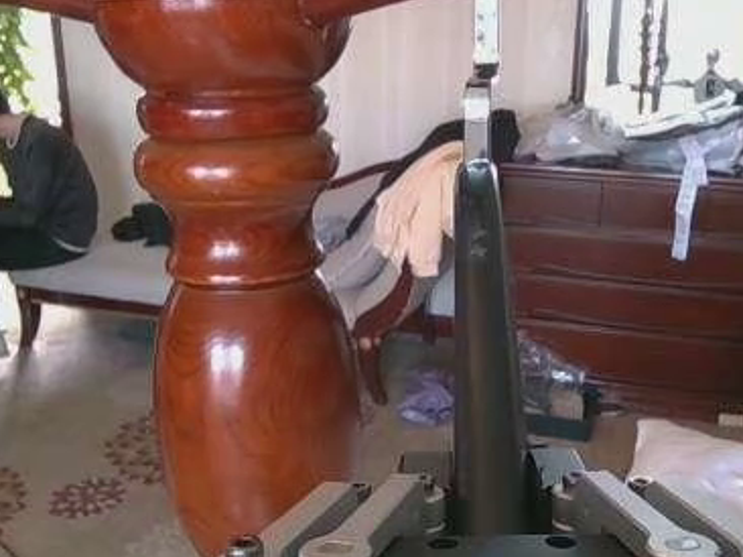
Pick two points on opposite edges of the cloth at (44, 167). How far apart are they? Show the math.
Actual span ~ 41.3 cm
Edges: (24, 229), (58, 129)
Span in the image = sqrt((58 - 24)**2 + (229 - 129)**2) = 106 px
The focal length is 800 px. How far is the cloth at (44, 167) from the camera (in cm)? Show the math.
Distance = focal length * actual span / span in the image = 800 * 41.3 / 106 = 311.7 cm
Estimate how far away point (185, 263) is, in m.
0.292
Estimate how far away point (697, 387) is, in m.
2.947
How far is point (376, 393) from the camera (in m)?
2.970
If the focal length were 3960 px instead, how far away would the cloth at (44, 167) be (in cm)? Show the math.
Distance = focal length * actual span / span in the image = 3960 * 41.3 / 106 = 1542.9 cm
